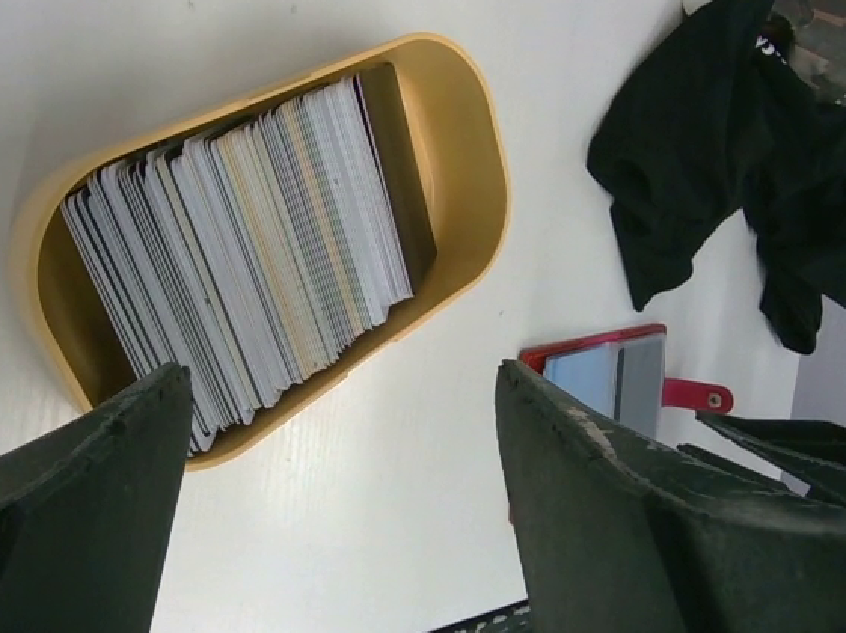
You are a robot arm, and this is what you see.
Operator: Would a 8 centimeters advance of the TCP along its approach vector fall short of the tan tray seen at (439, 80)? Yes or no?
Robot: yes
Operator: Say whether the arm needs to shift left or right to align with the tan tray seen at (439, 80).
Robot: Going by the photo, right.
